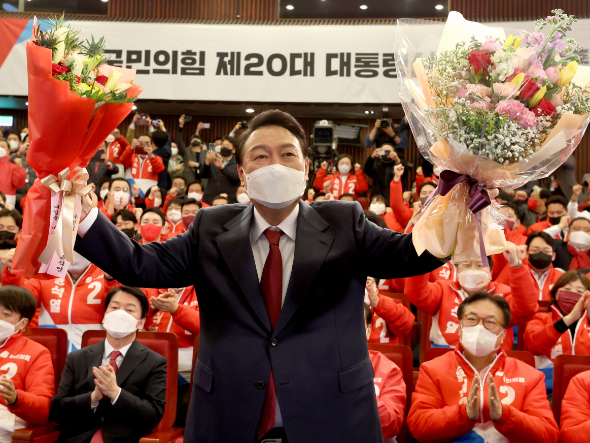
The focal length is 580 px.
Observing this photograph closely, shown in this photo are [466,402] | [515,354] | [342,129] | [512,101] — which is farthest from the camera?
[342,129]

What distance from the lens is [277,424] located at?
4.18 feet

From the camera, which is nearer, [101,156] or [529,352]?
[529,352]

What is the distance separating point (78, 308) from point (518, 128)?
3051 mm

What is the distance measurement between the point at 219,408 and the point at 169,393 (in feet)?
5.76

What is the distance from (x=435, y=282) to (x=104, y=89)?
2.69 m

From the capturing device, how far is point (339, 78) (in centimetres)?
788

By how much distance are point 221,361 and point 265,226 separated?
13.4 inches

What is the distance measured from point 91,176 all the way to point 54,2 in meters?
4.09

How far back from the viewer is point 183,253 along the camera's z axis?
55.6 inches

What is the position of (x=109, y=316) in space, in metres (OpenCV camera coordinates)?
(-0.93, 0.48, 2.88)

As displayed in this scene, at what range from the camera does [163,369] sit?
2.81 meters

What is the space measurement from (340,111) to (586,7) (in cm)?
402

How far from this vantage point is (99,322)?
3.60m

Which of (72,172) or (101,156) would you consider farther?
(101,156)

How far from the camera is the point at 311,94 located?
796cm

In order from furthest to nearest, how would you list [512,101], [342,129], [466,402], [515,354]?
1. [342,129]
2. [515,354]
3. [466,402]
4. [512,101]

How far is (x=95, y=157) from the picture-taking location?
24.4ft

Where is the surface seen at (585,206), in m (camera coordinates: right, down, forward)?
(3.22, -0.17, 6.43)

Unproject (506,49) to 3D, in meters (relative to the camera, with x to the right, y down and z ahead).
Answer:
(0.45, -0.37, 1.24)

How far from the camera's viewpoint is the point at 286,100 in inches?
312

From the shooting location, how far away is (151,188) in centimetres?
677

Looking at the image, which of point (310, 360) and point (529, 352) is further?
point (529, 352)
